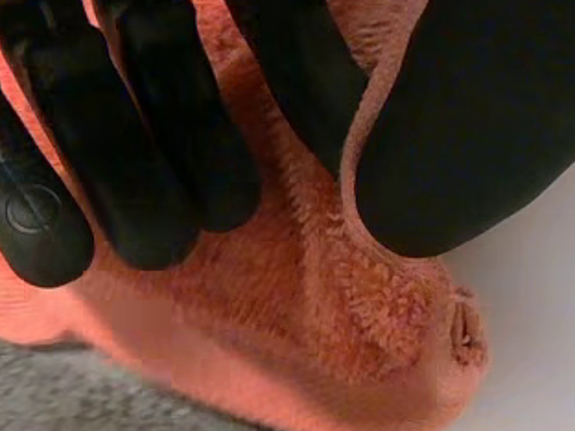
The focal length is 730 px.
Could you check which is nearer to the camera, the spot at (102,420) or the spot at (48,334)?
Answer:
the spot at (102,420)
Could you check which is nearer to the camera, the spot at (236,179) or the spot at (6,378)?
Answer:
the spot at (236,179)
Let me check the distance from the spot at (48,334) to the spot at (236,179). I need it in mm.
Answer:
66mm
Tell me the distance between the spot at (56,361) and the spot at (39,332). I need it in mm.
Answer:
8mm
Please tell me the depth of the spot at (159,356) as seen from the camera. I need it in mm.
Answer:
147mm
I'd like the distance from the camera to the spot at (56,361). I need it in mm.
Answer:
160mm
Give the 3D distance separating the spot at (102,420) and the spot at (6,378). I need it in mm.
Answer:
36mm
Determine whether the spot at (39,332) is positioned at a distance of less than 380mm from the camera. Answer yes or no.
Answer:
yes
